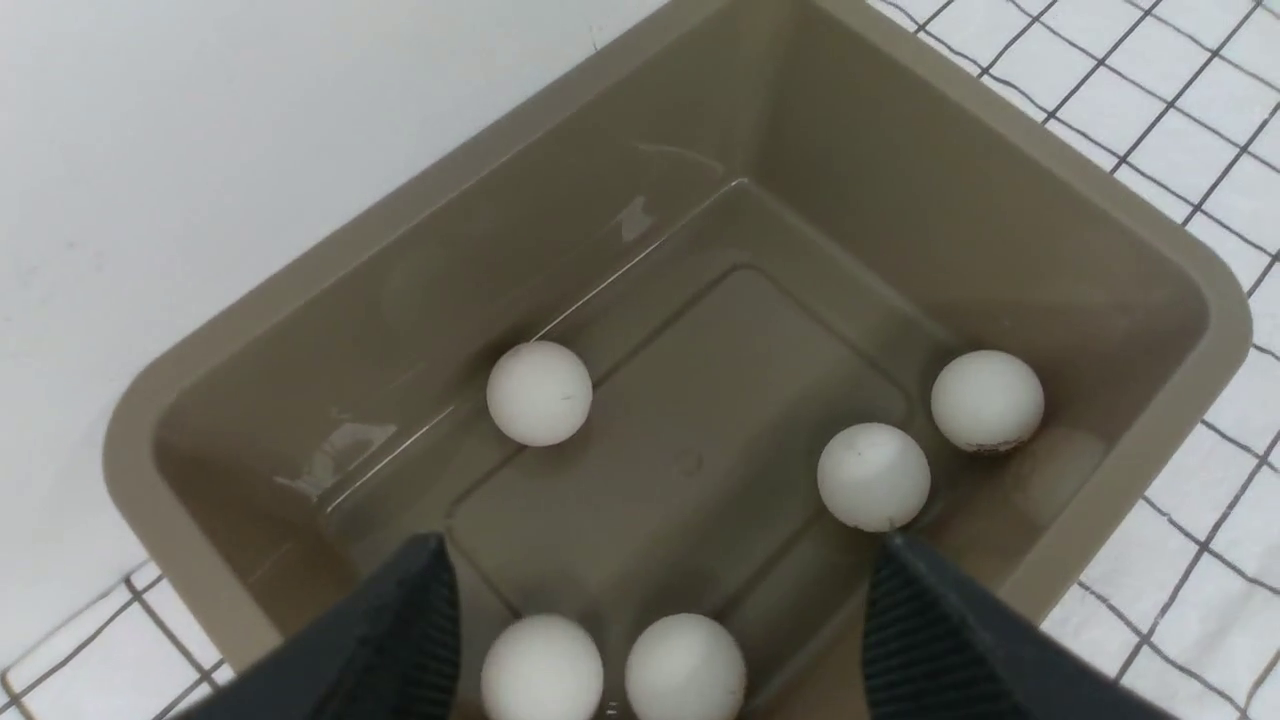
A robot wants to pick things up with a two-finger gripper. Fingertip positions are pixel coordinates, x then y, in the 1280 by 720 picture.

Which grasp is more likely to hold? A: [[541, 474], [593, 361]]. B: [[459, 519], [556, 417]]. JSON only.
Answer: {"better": "A", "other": "finger_hits_object"}

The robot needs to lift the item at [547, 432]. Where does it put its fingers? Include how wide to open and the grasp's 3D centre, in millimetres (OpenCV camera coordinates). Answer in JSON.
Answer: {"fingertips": [[465, 473], [610, 338]], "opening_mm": 79, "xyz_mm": [-40, 12, 352]}

